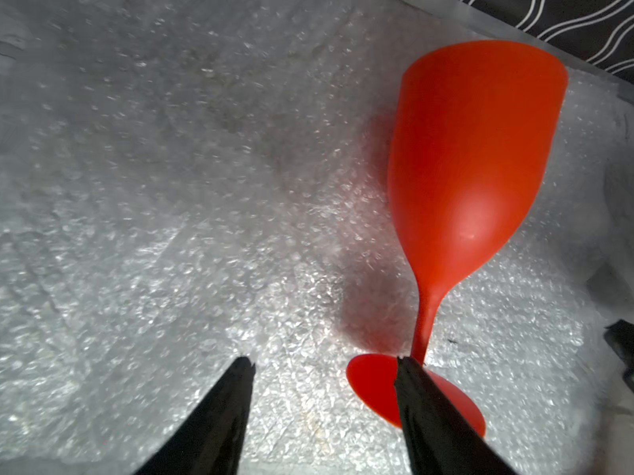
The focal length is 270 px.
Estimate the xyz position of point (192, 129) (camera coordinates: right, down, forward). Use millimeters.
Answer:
(-75, -62, 164)

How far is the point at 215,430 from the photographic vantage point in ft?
0.233

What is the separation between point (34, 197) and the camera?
0.154 meters

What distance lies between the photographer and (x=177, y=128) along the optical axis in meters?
0.162

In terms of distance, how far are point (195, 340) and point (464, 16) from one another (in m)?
0.286

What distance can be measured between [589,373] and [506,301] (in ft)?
0.337

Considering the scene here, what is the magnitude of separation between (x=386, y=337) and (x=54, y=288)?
0.204 meters

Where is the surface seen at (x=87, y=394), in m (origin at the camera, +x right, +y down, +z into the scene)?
(-0.133, 0.085, 0.164)

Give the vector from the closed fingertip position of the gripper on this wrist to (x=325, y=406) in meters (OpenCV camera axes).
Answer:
(0.002, 0.061, 0.088)

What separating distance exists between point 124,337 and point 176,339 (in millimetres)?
28

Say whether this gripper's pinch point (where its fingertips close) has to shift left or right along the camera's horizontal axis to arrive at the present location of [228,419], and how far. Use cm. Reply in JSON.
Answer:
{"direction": "left", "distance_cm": 2.9}

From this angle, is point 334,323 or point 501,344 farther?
point 501,344

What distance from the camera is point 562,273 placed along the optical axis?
210 mm

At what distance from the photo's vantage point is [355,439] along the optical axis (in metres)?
0.190

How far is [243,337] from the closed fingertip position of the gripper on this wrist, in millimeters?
94

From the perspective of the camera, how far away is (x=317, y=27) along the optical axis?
0.171m

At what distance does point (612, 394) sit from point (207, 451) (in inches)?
13.00

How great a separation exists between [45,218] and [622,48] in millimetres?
420

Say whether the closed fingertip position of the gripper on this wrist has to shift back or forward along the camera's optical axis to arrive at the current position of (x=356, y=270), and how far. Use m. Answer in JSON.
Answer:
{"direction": "forward", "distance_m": 0.086}

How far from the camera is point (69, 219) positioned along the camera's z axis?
15.7cm

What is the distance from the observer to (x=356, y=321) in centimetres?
18.5

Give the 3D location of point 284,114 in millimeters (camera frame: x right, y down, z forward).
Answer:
(-21, -75, 171)

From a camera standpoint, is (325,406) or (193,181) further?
(325,406)

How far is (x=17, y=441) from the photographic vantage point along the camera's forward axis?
161 mm

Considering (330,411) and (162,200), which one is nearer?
(162,200)
